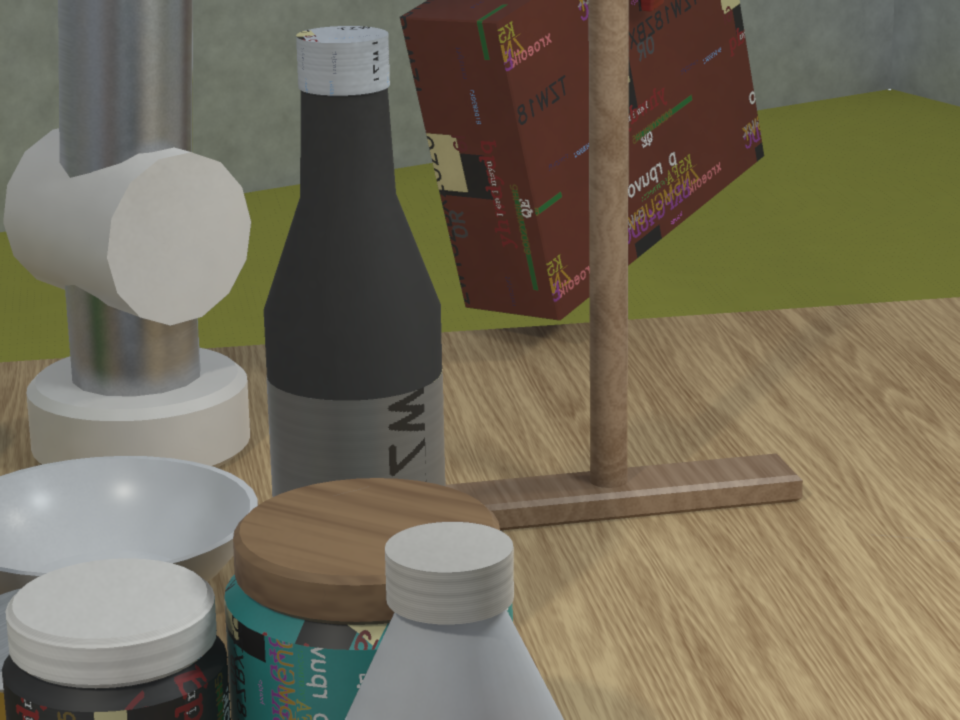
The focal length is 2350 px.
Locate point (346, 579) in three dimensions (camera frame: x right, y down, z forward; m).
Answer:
(-0.037, 0.061, 0.648)

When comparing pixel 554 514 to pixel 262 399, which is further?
pixel 262 399

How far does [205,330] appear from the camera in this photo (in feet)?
12.518

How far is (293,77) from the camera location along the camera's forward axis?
15.258 ft

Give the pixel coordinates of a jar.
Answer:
[115, 645]

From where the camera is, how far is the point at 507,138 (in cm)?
112.5

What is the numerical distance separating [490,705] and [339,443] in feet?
0.812

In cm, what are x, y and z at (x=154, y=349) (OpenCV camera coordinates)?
(-14.1, -0.5, 102.0)

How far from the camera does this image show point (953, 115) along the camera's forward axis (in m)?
5.203

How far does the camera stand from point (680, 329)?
121.4 centimetres

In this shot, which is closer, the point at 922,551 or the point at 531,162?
the point at 922,551

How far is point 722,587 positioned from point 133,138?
31.2cm

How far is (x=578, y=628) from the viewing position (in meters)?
0.873

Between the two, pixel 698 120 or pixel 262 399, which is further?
pixel 698 120

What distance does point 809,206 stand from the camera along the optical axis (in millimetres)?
4487

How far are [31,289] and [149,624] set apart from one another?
3.478 meters

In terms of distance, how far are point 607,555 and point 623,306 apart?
0.331 ft

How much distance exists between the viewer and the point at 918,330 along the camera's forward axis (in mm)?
1205
